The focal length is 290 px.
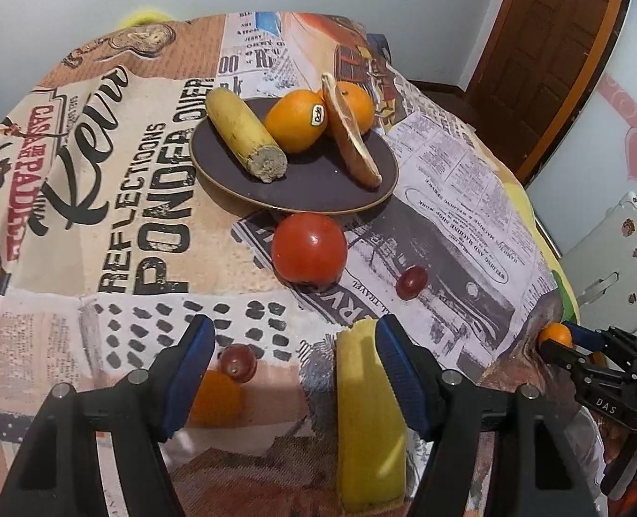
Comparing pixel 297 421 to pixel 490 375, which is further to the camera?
pixel 490 375

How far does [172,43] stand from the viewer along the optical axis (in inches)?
13.52

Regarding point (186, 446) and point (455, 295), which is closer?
point (186, 446)

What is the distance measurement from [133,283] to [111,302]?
0.067 feet

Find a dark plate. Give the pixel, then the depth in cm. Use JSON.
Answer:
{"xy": [315, 186], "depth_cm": 23.8}

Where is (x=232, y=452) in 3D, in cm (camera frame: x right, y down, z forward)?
(-4.3, 10.4, 12.2)

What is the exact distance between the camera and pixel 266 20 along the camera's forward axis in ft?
1.346

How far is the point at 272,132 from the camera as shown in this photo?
0.226 meters

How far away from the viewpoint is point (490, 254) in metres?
0.244

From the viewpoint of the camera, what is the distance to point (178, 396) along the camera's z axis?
7.0 cm

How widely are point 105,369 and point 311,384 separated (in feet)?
0.406

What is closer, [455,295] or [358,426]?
[358,426]

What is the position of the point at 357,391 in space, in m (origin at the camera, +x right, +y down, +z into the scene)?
(0.020, 0.066, 0.132)

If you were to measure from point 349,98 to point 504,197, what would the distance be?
227 mm

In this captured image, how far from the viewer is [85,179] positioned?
0.657ft

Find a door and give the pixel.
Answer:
[545,50]

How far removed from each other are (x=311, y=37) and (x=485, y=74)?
6.177ft

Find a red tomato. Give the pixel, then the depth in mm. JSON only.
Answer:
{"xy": [309, 247], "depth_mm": 168}

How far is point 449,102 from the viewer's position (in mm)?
1714

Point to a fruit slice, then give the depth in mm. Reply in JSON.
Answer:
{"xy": [350, 140], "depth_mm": 221}

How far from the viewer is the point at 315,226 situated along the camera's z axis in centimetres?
17.2
